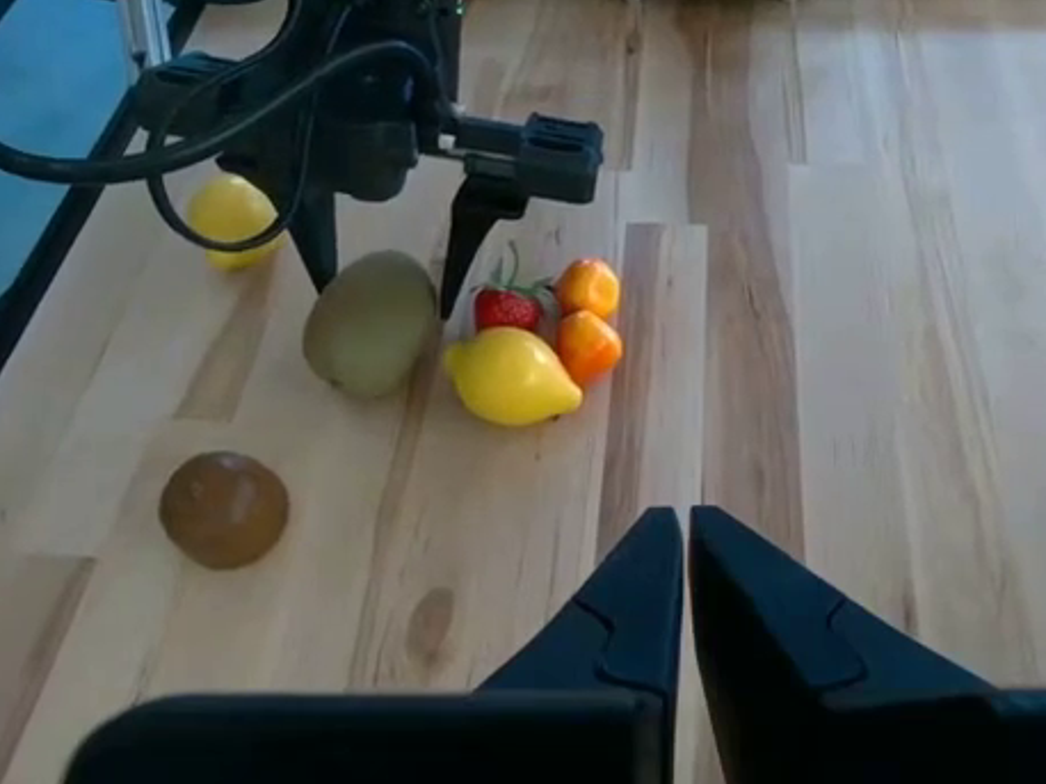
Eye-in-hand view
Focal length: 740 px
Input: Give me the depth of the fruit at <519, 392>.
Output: ~32.1 centimeters
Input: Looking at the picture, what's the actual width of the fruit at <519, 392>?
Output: ~4.4 centimeters
